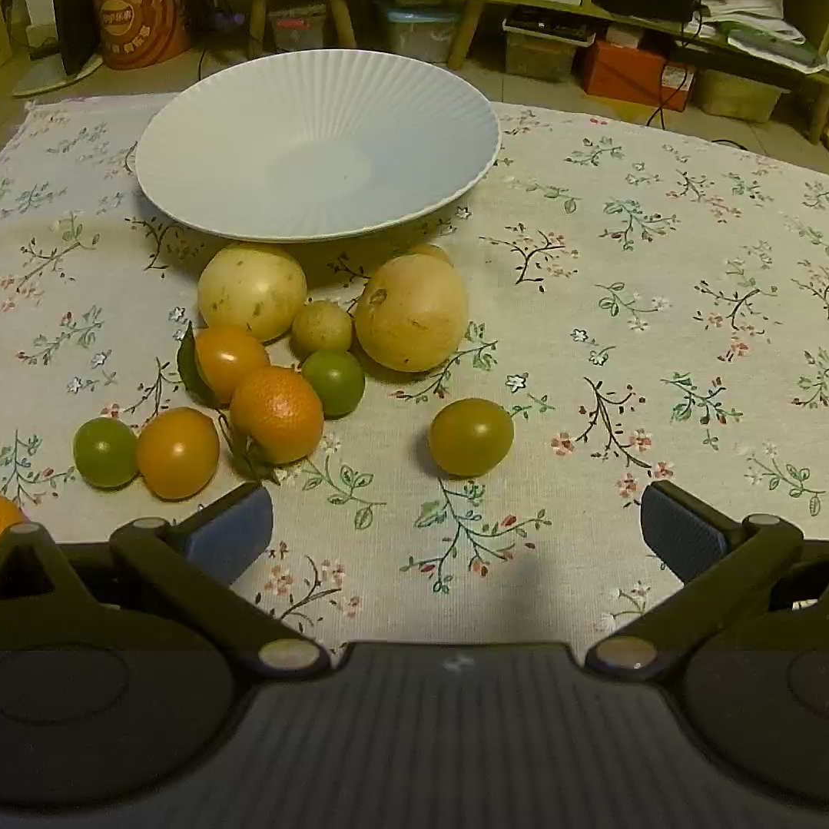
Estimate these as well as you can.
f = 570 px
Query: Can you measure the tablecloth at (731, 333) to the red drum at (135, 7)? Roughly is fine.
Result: Approx. 135 cm
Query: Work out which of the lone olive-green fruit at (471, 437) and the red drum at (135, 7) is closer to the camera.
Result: The lone olive-green fruit
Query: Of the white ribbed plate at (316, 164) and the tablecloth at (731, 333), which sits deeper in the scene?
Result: The white ribbed plate
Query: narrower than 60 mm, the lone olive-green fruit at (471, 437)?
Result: Yes
